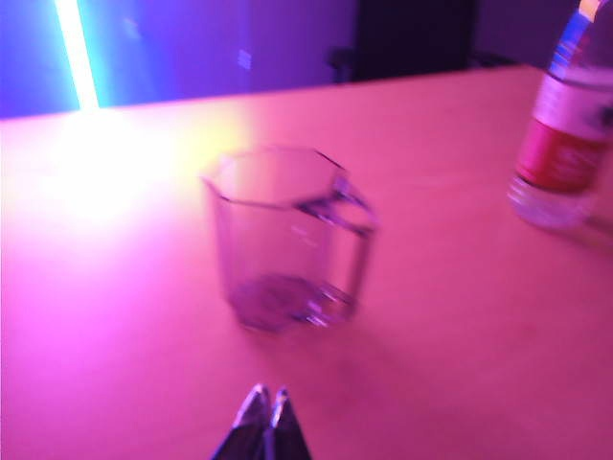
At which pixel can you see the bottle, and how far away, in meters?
(564, 145), 0.351 meters

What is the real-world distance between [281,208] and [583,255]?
0.28 metres

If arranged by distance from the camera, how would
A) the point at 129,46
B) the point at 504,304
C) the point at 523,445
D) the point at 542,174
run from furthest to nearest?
the point at 129,46, the point at 542,174, the point at 504,304, the point at 523,445

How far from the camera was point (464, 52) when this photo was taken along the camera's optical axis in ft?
5.52

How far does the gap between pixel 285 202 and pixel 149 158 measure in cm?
28.3

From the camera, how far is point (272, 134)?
1.901ft

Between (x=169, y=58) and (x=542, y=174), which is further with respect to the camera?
(x=169, y=58)

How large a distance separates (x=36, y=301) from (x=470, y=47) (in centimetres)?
175.1

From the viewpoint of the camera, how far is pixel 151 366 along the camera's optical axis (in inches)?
10.28

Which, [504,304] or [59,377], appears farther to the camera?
[504,304]

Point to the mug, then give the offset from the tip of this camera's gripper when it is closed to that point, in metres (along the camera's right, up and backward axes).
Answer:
(287, 239), offset (-0.006, 0.034, -0.144)

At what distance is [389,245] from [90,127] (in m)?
0.45

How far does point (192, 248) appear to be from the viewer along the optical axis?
1.185ft

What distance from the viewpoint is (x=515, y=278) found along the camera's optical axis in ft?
1.10

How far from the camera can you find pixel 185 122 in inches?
24.11

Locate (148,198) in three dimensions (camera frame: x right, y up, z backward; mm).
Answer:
(-163, 32, -429)

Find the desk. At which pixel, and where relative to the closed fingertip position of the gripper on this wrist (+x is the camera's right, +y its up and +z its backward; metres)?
(460, 317), offset (0.109, -0.021, -0.204)

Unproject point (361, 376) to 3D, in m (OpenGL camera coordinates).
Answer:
(0.028, -0.086, -0.257)

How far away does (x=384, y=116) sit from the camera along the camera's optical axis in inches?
25.40

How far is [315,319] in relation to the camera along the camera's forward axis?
11.24 inches
